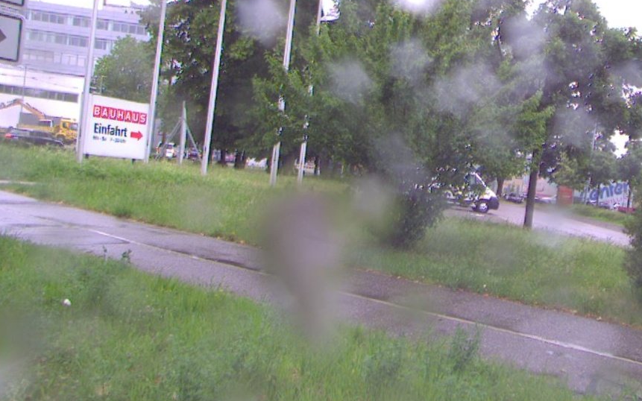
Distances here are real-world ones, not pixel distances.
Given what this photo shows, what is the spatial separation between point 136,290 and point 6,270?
1.93 m

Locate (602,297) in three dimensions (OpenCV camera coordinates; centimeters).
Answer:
(413, 137, 1029)

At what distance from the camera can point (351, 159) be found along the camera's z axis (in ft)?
43.3

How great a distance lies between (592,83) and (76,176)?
14241 millimetres

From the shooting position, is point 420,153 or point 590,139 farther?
point 590,139

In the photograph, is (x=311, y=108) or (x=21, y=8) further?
(x=311, y=108)

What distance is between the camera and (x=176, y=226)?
14.4 m

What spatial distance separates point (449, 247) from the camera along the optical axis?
14.8 m

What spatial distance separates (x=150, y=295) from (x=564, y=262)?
302 inches

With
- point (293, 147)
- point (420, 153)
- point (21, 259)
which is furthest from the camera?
point (293, 147)

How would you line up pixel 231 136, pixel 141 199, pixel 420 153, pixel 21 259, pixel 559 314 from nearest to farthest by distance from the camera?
pixel 21 259 < pixel 559 314 < pixel 420 153 < pixel 141 199 < pixel 231 136

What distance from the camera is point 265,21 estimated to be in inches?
1824

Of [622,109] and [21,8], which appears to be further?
[622,109]

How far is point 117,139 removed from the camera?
2793 cm

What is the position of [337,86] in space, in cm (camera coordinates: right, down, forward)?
(32, -190, 1291)

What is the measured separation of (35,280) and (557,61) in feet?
44.2

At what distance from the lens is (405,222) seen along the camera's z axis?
13.6 m

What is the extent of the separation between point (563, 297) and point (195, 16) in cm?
4359

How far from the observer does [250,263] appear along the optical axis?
1111cm

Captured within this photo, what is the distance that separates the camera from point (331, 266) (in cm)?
1167

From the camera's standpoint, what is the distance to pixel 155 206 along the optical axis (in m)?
16.8

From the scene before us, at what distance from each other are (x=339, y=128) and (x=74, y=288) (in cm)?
598

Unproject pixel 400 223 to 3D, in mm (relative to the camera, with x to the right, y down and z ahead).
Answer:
(1473, 412, 13573)
